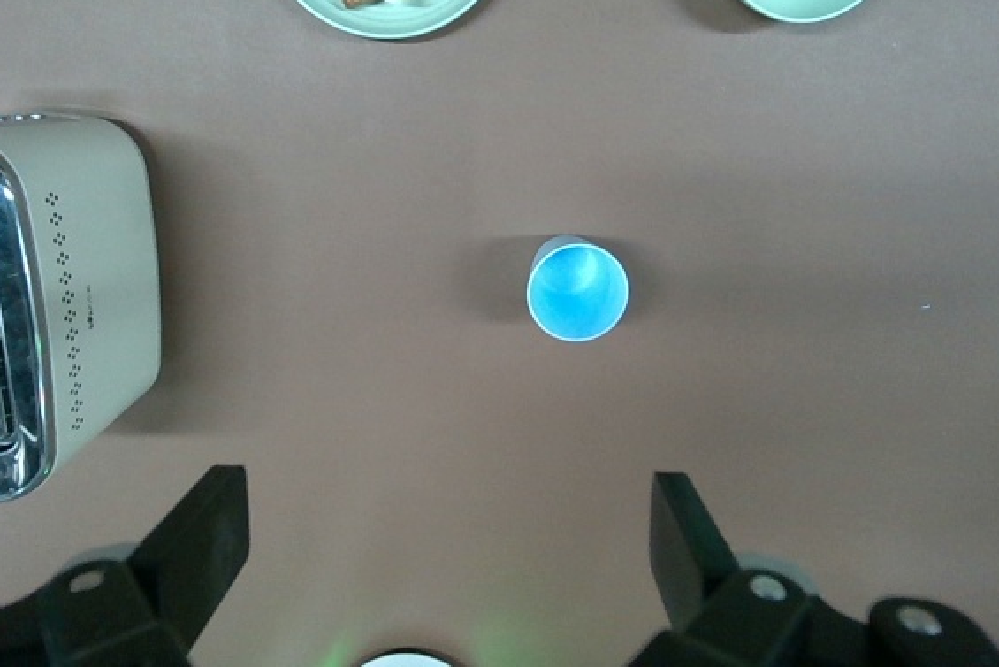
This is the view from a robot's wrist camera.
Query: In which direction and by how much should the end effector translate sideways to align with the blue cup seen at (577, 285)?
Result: 8.1 cm to the right
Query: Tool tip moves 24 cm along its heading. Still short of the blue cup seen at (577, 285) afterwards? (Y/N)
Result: Y
